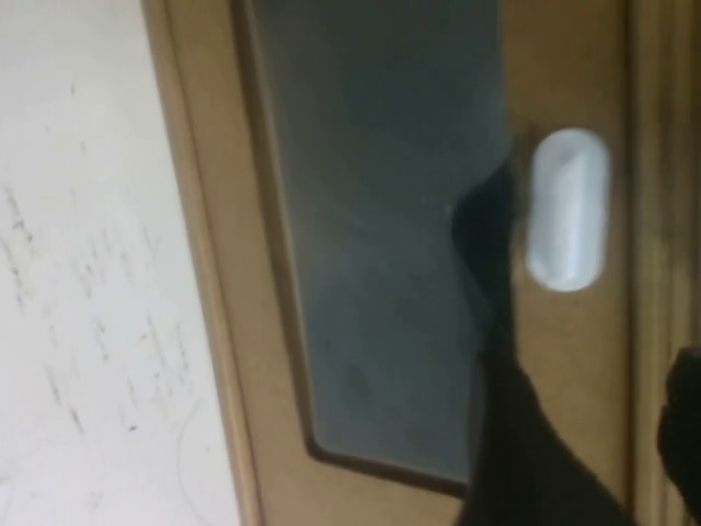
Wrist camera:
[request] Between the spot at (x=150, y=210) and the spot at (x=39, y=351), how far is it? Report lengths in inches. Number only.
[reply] 1.9
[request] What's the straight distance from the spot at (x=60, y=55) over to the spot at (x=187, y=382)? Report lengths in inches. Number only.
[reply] 4.0
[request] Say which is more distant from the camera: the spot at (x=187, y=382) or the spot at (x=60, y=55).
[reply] spot at (x=187, y=382)
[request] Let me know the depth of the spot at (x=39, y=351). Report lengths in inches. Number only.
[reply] 6.6
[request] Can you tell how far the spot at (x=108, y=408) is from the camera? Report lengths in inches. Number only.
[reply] 7.4
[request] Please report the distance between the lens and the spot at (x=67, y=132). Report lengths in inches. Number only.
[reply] 6.7
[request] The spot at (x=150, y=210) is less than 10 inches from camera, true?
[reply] yes
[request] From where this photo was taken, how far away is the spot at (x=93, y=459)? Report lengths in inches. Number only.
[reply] 7.3
